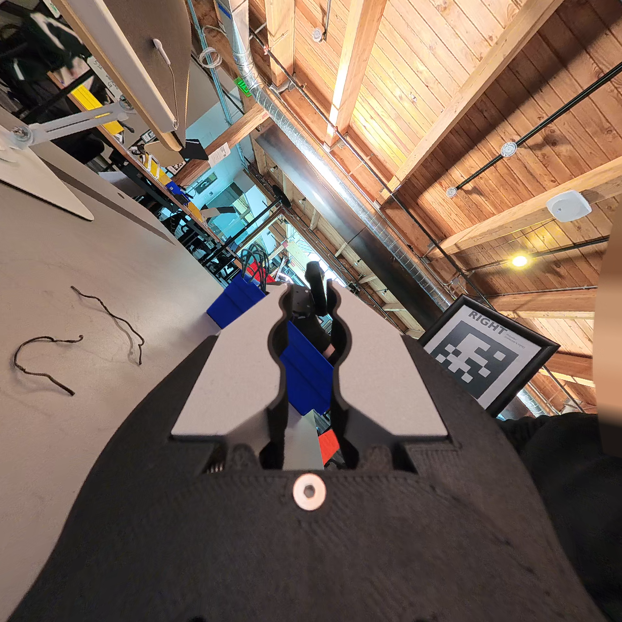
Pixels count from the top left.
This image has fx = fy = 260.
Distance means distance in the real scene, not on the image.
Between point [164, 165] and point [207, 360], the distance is 3.16 m.
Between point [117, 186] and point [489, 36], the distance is 3.73 m.
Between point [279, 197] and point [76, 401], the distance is 4.32 m.
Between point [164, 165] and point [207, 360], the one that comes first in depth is point [207, 360].
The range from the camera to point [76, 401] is 0.14 m.
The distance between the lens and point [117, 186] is 2.88 m.
